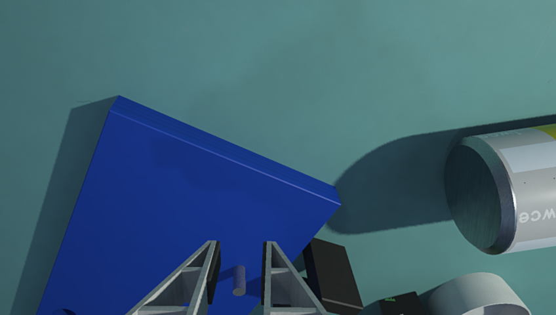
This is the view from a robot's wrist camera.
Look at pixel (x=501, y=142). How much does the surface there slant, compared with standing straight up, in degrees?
3 degrees.

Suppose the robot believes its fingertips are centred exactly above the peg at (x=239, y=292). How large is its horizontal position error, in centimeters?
11 centimetres.

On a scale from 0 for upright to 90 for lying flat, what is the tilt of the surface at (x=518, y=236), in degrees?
88 degrees.

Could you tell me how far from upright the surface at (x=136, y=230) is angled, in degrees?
90 degrees.

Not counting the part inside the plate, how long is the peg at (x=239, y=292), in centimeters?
2 centimetres.

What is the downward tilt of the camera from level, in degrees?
56 degrees.

